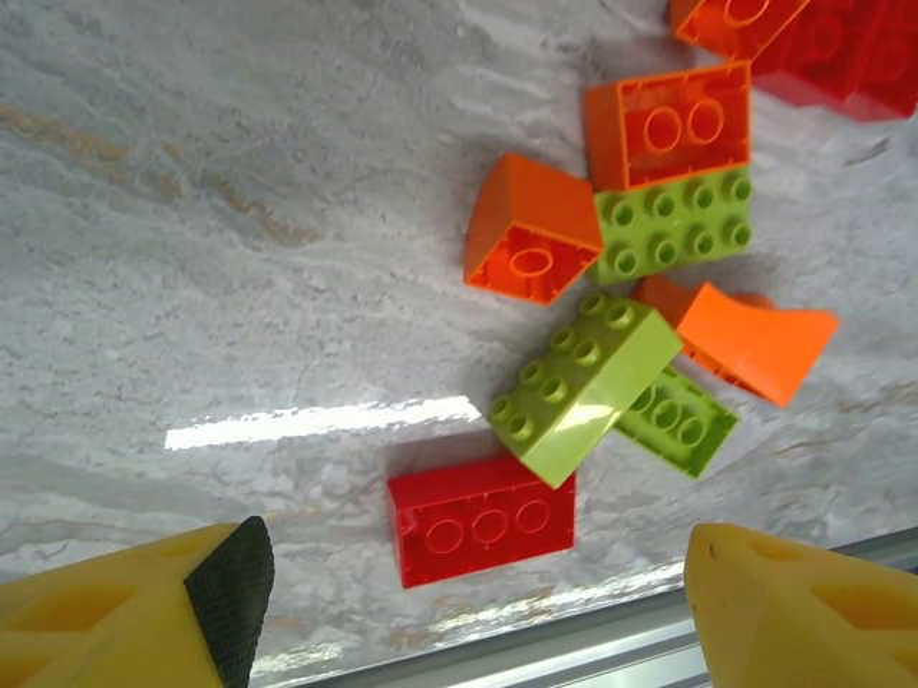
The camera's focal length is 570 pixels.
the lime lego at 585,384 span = 6.3 cm
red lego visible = true
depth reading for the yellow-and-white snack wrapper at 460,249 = not in view
